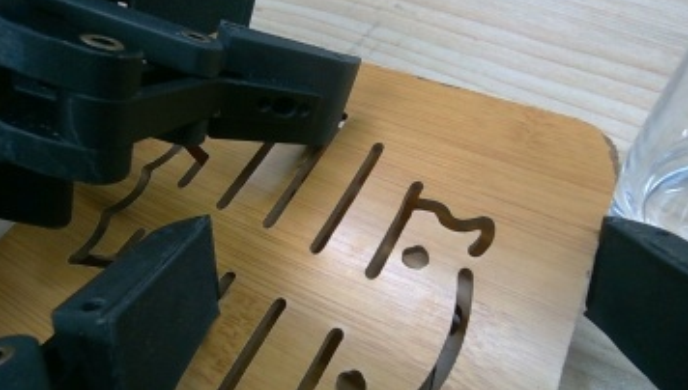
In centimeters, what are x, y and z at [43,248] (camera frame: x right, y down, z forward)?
(-7.3, 1.3, 10.4)

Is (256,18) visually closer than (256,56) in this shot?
No

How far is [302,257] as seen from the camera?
9.2 centimetres

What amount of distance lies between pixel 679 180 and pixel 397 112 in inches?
3.70

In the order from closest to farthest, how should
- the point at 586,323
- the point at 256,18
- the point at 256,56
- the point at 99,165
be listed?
the point at 99,165 < the point at 256,56 < the point at 586,323 < the point at 256,18

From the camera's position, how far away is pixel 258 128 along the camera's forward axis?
0.096 m

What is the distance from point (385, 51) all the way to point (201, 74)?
0.124 m

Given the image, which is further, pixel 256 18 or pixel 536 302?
pixel 256 18

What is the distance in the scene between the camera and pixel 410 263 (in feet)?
0.294

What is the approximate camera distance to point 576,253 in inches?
3.22

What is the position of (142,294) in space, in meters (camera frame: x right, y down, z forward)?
(-0.029, 0.015, 0.062)

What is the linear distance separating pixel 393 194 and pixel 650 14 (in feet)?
0.540

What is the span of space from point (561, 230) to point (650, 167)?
0.250 ft

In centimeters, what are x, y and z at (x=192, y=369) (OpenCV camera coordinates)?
(-3.0, 3.5, 8.4)

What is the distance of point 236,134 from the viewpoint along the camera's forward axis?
0.095 meters

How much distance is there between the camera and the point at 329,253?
0.300ft

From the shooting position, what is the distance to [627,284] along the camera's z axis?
75mm

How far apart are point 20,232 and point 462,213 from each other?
108 millimetres

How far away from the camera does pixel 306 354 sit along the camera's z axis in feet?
0.268

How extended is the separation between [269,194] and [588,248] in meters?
0.071

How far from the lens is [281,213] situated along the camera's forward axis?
0.100 m

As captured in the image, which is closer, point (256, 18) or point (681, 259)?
point (681, 259)

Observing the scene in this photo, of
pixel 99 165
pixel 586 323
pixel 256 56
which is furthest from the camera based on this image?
pixel 586 323
